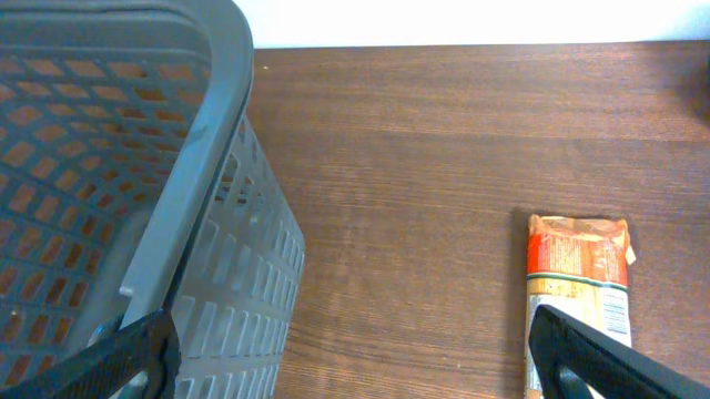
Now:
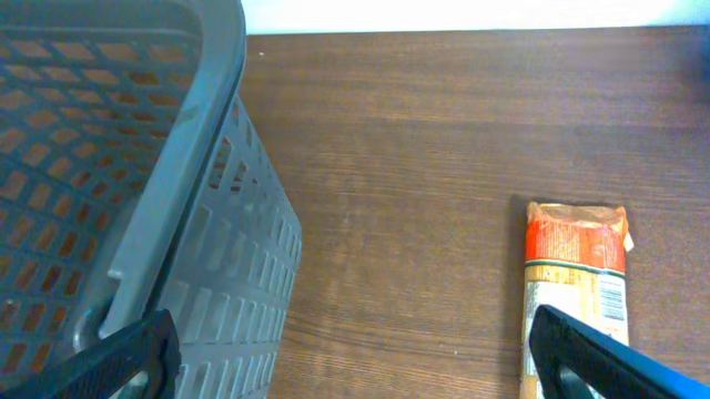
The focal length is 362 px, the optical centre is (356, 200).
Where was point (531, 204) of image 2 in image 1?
[533, 217]
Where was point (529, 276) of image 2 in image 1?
[531, 289]
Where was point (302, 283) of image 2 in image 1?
[305, 295]
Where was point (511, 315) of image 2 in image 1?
[514, 328]
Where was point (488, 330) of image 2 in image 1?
[491, 344]
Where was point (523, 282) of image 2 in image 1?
[525, 294]
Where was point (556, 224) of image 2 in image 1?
[557, 237]
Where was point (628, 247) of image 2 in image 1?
[630, 260]
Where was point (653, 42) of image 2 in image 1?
[652, 57]
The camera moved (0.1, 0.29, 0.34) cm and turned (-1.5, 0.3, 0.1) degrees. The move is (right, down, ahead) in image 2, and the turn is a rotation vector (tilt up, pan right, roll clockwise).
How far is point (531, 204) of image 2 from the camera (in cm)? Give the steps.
Match in image 1: (533, 217)
Lens distortion: small
With the camera's turn undone = (533, 217) rotated by (1.5, -0.3, -0.1) degrees = (531, 207)
Parallax in y = 207 − 204 = 3 px, too small to triangulate
Estimated depth ≈ 37.0 cm
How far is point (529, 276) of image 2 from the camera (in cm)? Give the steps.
Match in image 1: (531, 289)
Lens distortion: small
With the camera's turn undone = (531, 289) rotated by (1.5, -0.3, -0.1) degrees = (528, 279)
Parallax in y = 279 − 276 = 3 px, too small to triangulate
Estimated depth ≈ 33.8 cm
